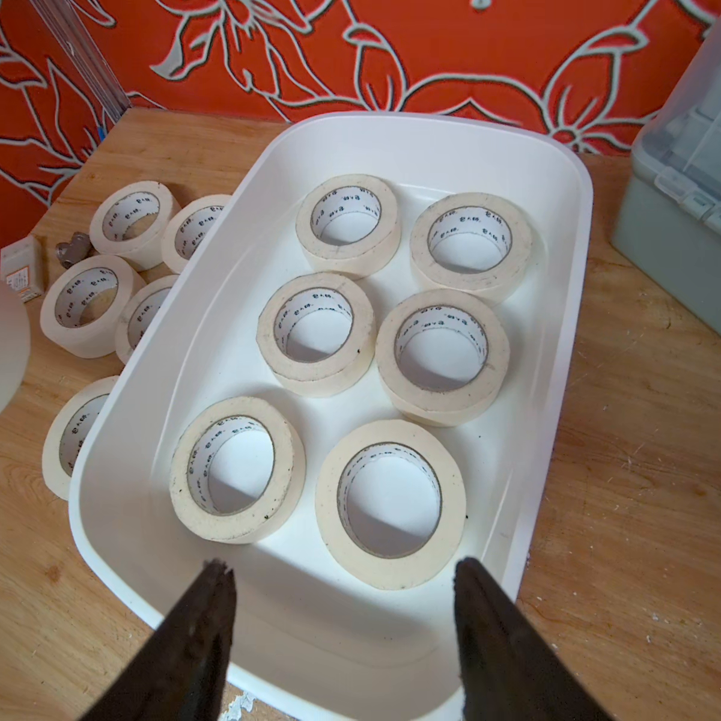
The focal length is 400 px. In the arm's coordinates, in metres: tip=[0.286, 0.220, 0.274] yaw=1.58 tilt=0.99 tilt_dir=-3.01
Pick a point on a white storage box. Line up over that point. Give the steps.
White storage box: at (582, 249)
Spot straight below the gripper: (401, 595)
Gap right in the image ≈ 0.158 m
Gap up in the image ≈ 0.219 m
Image right, in the arm's axes = (cos(yaw), sin(yaw)) = (cos(1.58), sin(1.58)) = (-0.009, 1.000)
Image up, in the arm's axes = (-sin(yaw), cos(yaw)) = (-1.000, -0.009)
Move = gap right × image right + gap up × image up = 0.158 × (-0.009, 1.000) + 0.219 × (-1.000, -0.009) = (-0.220, 0.156) m
New position = tip + move = (0.286, 0.220) + (-0.220, 0.156) = (0.066, 0.376) m
Length of the move = √((-0.220)² + 0.156²) = 0.270 m
Lined up before moving (within 0.02 m)? 0.270 ≥ 0.02, so no
